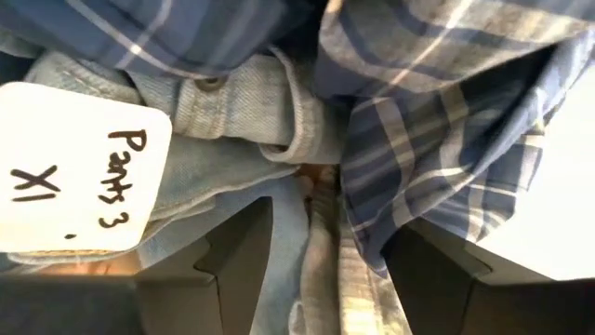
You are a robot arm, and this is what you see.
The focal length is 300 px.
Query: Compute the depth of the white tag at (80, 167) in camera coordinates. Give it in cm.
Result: 7.9
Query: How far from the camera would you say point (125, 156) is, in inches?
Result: 3.3
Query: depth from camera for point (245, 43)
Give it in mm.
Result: 73
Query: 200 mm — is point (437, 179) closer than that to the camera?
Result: Yes
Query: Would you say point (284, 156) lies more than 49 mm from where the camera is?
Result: Yes
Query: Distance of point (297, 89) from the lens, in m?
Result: 0.095
